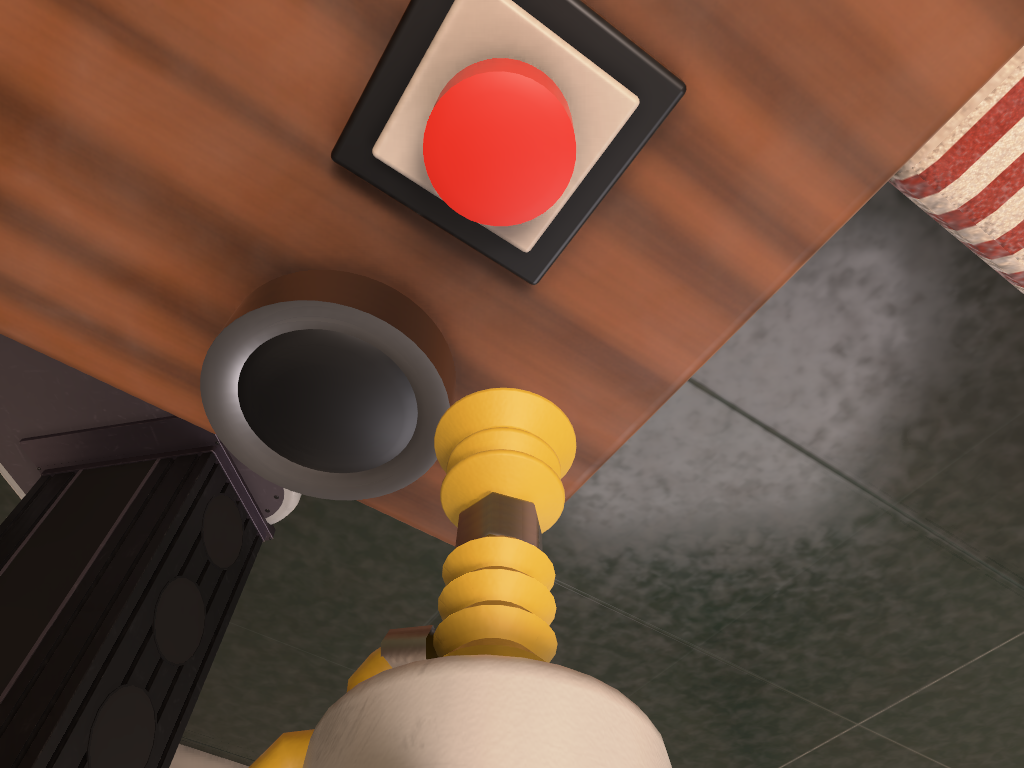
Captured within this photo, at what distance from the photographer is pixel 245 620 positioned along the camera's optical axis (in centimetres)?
175.5

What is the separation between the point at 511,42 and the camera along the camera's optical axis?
0.812 ft

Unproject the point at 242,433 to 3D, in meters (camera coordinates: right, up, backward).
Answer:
(-0.123, -0.023, -0.324)

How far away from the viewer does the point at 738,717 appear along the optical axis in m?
1.951

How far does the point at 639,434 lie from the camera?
4.565 feet

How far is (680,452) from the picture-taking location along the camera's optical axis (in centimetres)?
141.5

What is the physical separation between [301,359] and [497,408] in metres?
0.202

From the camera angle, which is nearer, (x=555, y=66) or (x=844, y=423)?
(x=555, y=66)

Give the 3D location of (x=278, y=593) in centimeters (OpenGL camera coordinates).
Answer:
(-55.9, -50.2, -169.3)

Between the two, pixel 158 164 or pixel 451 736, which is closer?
pixel 451 736

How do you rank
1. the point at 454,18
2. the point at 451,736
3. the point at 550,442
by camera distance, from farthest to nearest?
the point at 454,18
the point at 550,442
the point at 451,736

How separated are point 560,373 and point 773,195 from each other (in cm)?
12.5

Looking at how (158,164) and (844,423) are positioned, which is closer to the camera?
(158,164)

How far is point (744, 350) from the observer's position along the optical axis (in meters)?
1.276

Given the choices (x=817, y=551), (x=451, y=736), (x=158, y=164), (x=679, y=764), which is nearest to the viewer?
(x=451, y=736)

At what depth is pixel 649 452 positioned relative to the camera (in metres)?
1.417

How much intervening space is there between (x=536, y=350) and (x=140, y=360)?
19.7cm

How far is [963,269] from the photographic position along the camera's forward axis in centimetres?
117.6

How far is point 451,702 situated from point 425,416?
25.4 centimetres

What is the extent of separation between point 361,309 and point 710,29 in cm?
17.0

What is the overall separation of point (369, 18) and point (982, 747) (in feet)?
8.272

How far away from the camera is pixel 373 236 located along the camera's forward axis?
31.1cm

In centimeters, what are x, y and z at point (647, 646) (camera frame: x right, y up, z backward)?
(34.1, -66.0, -177.9)
